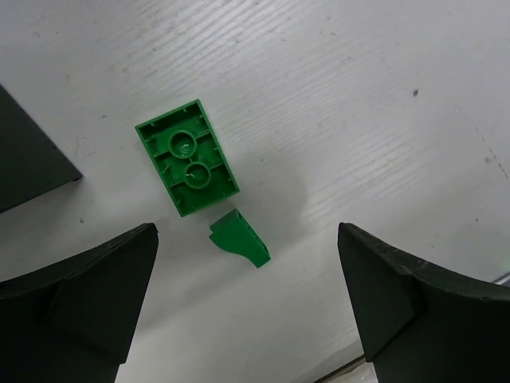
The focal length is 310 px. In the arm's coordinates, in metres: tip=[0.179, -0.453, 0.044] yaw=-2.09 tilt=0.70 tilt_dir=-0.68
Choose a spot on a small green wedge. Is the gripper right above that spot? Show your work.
Small green wedge: at (239, 241)
Going straight down, the gripper lands at: (242, 220)
Offset right in the picture ≈ -0.001 m
Offset up in the picture ≈ -0.012 m
Picture right, in the arm's axes = (cos(yaw), sin(yaw)) = (cos(-2.09), sin(-2.09)) = (-0.496, -0.868)
Picture up, in the arm's axes = (-sin(yaw), cos(yaw)) = (0.868, -0.496)
Move = offset right × picture right + offset up × picture up = -0.001 × (-0.496, -0.868) + (-0.012) × (0.868, -0.496) = (-0.010, 0.007) m
Target = tip + move = (0.179, -0.453) + (-0.010, 0.007) = (0.169, -0.446) m
Distance to move = √((-0.010)² + 0.007²) = 0.012 m
Lined up (within 0.02 m)? 0.012 < 0.02, so yes
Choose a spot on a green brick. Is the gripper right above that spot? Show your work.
Green brick: at (187, 157)
Going straight down, the gripper lands at: (242, 220)
Offset right in the picture ≈ -0.026 m
Offset up in the picture ≈ 0.033 m
Picture right, in the arm's axes = (cos(yaw), sin(yaw)) = (cos(-2.09), sin(-2.09)) = (-0.496, -0.868)
Picture up, in the arm's axes = (-sin(yaw), cos(yaw)) = (0.868, -0.496)
Move = offset right × picture right + offset up × picture up = -0.026 × (-0.496, -0.868) + 0.033 × (0.868, -0.496) = (0.042, 0.006) m
Target = tip + move = (0.179, -0.453) + (0.042, 0.006) = (0.221, -0.447) m
Distance to move = √(0.042² + 0.006²) = 0.042 m
Lined up (within 0.02 m)? 0.042 ≥ 0.02, so no
